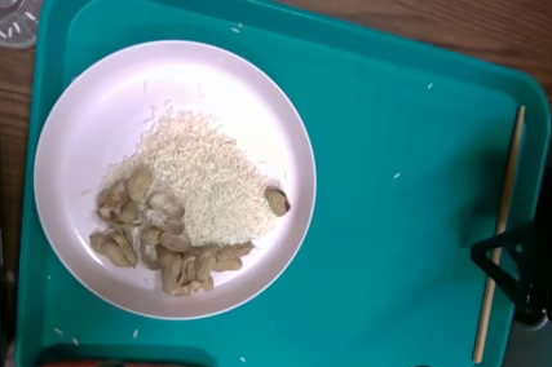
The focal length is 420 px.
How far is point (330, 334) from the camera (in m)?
0.353
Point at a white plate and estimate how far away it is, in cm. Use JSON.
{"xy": [180, 75], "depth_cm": 28.2}
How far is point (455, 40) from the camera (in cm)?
34.8
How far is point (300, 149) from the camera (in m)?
0.303
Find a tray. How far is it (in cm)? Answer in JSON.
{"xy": [366, 312], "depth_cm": 36.0}
